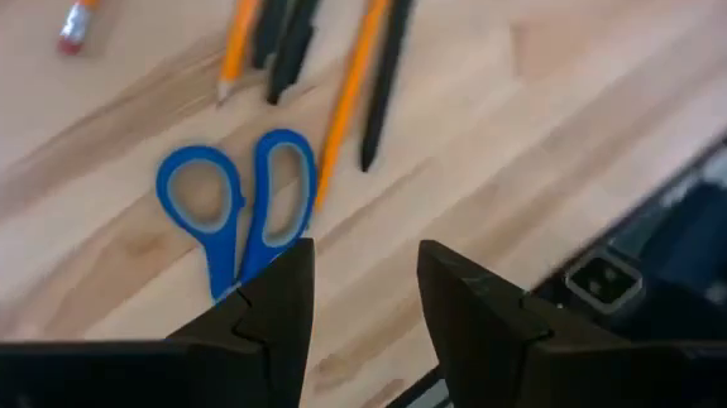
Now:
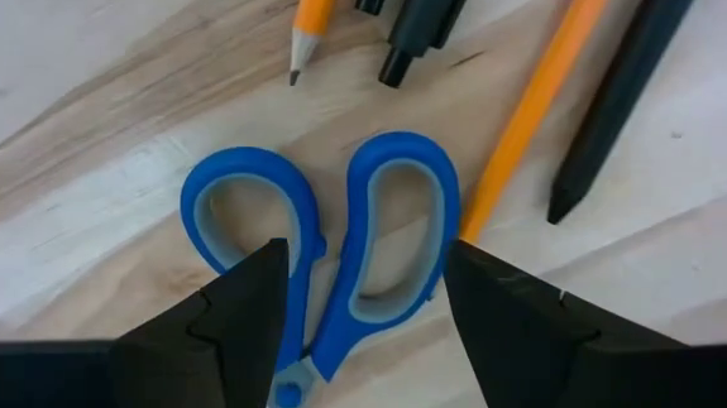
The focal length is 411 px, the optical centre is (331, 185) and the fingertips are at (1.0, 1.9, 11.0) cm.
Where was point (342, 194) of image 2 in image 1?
[251, 168]
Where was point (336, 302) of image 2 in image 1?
[254, 236]
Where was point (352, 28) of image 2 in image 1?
[250, 76]
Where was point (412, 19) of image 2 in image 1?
[280, 71]
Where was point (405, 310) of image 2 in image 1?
[294, 236]
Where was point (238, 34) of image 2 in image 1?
[187, 82]
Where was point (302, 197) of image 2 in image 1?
[231, 170]
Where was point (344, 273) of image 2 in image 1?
[257, 218]
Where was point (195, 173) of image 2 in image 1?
[165, 163]
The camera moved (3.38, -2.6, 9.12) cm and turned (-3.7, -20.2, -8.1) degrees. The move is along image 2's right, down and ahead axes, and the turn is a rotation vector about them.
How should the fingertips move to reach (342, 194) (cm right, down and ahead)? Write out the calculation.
Match in image 1: (251, 168)
Lens distortion: small
Without the rotation = (251, 168) rotated by (3.7, 20.2, 8.1) degrees = (402, 140)
Parallax in x = 402 - 342 = 60 px
Pixels from centre = 402 - 331 = 71 px
Depth = (focal length * move right - pixels from centre * move ahead) / parallax = (411 * 3.38 - 71 * 9.12) / 60 = (1389.18 - 647.52) / 60 = 741.66 / 60 = 12.4 cm
Right of the camera = (x - centre x) * depth / focal length = (342 - 331) * 12.4 / 411 = 0.3 cm
Down from the camera = (y - centre y) * depth / focal length = (194 - 185) * 12.4 / 411 = 0.3 cm
From the fingertips = (right, down, depth) - fingertips = (0.3, 0.3, 12.4) - (1.0, 1.9, 11.0) = (-0.7, -1.6, 1.4) cm
Would closing now pinch that exact spot? no
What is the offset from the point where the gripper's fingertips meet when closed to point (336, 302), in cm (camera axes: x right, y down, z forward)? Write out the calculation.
Match in image 1: (254, 236)
Lens distortion: small
Without the rotation = (254, 236) rotated by (3.7, 20.2, 8.1) degrees = (396, 208)
Parallax in y = 208 - 302 = -94 px
Pixels from centre = 208 - 185 = 23 px
Depth = (focal length * move down - pixels from centre * move ahead) / parallax = (411 * (-2.6) - 23 * 9.12) / (-94) = (-1068.6 - 209.76) / (-94) = -1278.36 / (-94) = 13.6 cm
Right of the camera = (x - centre x) * depth / focal length = (336 - 331) * 13.6 / 411 = 0.2 cm
Down from the camera = (y - centre y) * depth / focal length = (302 - 185) * 13.6 / 411 = 3.9 cm
From the fingertips = (right, down, depth) - fingertips = (0.2, 3.9, 13.6) - (1.0, 1.9, 11.0) = (-0.8, 2.0, 2.6) cm
Would closing now pinch that exact spot? no
